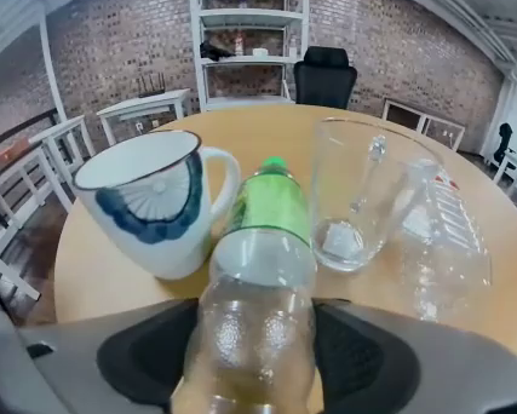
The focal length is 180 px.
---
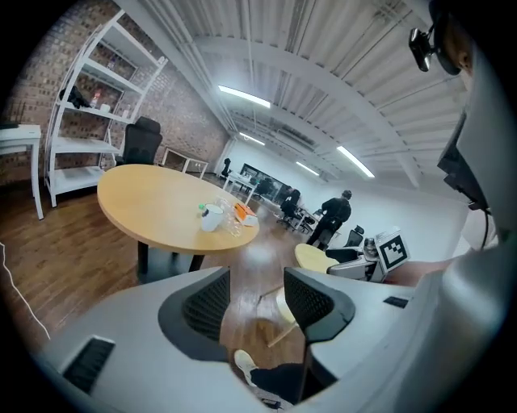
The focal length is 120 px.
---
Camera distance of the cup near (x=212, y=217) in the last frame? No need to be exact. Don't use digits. Forty-four centimetres
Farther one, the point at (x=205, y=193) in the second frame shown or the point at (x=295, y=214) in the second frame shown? The point at (x=295, y=214) in the second frame shown
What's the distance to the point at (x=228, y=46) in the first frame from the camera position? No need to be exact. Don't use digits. One hundred seventy-one centimetres
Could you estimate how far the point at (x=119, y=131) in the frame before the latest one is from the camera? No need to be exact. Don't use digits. Two hundred nine centimetres
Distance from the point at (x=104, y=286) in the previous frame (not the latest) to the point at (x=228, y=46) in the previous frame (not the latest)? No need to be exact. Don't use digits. Two hundred fifty-one centimetres
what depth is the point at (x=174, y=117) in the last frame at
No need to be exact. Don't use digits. Two hundred twenty-two centimetres
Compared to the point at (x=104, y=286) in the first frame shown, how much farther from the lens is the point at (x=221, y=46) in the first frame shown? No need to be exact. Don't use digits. One hundred fifty-eight centimetres
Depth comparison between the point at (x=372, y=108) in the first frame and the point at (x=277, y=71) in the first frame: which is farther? The point at (x=372, y=108) in the first frame
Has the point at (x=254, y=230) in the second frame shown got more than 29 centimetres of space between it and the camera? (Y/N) Y
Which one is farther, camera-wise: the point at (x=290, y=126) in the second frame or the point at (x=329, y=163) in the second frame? The point at (x=329, y=163) in the second frame
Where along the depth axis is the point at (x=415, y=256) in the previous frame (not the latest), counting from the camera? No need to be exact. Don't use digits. Thirteen centimetres
